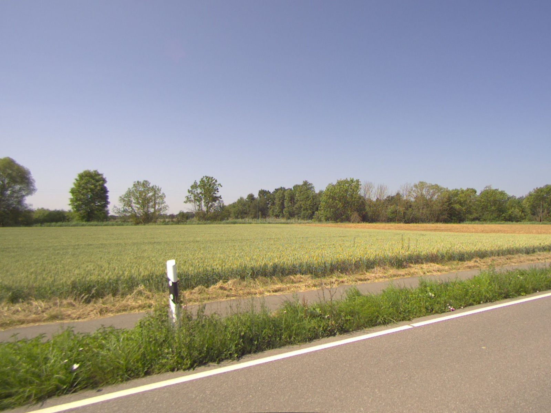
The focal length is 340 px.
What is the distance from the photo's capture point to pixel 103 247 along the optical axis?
1651cm

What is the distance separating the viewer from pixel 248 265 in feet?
32.1

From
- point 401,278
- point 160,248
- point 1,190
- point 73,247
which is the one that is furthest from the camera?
point 1,190

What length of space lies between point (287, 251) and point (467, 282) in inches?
287

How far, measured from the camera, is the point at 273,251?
1276 cm

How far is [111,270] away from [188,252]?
15.4 feet

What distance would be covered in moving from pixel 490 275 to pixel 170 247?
12928 mm

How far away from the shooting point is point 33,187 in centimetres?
8242

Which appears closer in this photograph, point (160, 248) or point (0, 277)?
point (0, 277)

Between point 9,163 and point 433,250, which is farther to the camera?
point 9,163

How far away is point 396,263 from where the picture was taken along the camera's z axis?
12.5 meters

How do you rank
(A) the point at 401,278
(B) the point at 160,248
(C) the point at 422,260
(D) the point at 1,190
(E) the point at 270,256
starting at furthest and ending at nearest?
(D) the point at 1,190 → (B) the point at 160,248 → (C) the point at 422,260 → (E) the point at 270,256 → (A) the point at 401,278

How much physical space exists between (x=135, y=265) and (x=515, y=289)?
9178mm

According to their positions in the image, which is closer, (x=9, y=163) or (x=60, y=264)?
(x=60, y=264)

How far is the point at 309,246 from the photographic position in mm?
15609

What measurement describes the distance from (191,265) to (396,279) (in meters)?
5.70

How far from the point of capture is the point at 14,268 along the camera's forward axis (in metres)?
9.65

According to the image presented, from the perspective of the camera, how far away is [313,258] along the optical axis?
10.8 m

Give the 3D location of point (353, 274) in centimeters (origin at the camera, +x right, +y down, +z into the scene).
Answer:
(233, 194, 1004)

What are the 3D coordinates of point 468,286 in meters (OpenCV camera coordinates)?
(3.75, 1.49, 6.43)

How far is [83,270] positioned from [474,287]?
29.6ft

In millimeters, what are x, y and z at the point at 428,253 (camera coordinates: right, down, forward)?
(6217, 1827, 13535)

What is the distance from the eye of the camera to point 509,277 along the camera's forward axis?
704 cm
